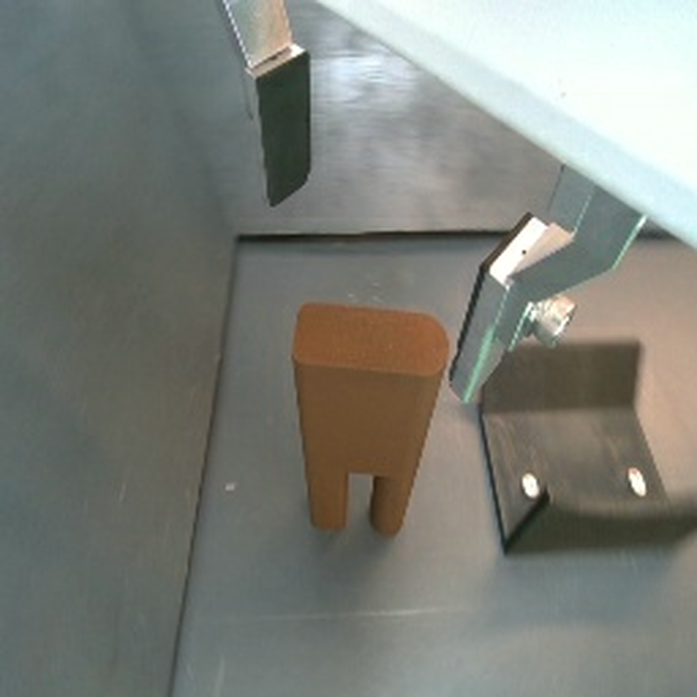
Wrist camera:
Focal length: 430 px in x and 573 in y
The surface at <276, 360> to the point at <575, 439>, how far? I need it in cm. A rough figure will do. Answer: 23
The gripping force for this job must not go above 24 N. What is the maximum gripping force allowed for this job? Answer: The maximum gripping force allowed is 24 N.
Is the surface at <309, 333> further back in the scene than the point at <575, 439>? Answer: no
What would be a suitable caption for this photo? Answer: A brown two-legged block stands on a grey surface below a metal gripper.
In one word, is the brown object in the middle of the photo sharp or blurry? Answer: Sharp
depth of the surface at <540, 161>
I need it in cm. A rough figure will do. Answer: 40
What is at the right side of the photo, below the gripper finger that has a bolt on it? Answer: A dark bracket with two holes
